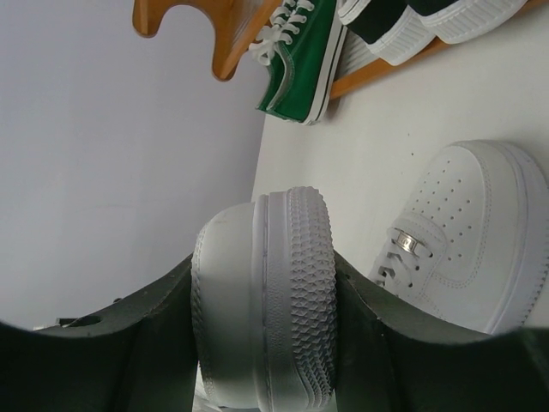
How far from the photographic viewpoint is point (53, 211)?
791 millimetres

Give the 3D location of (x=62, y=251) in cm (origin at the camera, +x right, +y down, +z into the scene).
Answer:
(-52.1, 10.4, 81.7)

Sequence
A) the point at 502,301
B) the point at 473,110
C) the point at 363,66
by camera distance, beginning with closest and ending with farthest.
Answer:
the point at 502,301 → the point at 473,110 → the point at 363,66

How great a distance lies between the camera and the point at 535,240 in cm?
21.4

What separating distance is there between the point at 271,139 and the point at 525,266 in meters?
0.620

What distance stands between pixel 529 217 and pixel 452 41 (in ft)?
0.484

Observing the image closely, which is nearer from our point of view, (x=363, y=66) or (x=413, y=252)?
(x=413, y=252)

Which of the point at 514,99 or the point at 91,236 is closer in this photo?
the point at 514,99

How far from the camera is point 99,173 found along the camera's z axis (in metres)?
0.804

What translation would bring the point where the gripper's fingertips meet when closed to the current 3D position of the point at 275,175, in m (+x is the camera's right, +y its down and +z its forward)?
(0.007, -0.092, 0.577)

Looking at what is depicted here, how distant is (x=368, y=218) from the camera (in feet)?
1.338

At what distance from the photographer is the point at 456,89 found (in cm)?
30.5

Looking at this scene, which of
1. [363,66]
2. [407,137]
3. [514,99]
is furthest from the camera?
[363,66]

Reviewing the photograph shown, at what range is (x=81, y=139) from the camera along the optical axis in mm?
776

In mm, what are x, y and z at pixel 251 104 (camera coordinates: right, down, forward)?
(-59, -273, 878)

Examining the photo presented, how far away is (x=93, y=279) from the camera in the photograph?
85.5 centimetres

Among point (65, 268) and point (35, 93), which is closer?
point (35, 93)

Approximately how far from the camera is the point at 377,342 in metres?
0.065

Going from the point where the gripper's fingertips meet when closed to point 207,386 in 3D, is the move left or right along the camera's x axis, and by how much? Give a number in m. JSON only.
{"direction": "left", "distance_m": 0.018}

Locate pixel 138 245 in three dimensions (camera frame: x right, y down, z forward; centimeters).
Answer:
(-35.3, 9.6, 87.1)

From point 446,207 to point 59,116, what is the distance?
824mm

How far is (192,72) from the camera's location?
0.817m

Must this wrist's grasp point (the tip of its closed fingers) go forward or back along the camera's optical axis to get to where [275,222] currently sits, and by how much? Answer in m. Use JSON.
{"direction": "back", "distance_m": 0.037}

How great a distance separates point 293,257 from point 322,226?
17 mm

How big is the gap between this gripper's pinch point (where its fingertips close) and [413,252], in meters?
0.137

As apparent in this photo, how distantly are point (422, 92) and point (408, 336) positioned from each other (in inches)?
13.71

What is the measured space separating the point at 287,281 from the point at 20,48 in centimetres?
88.6
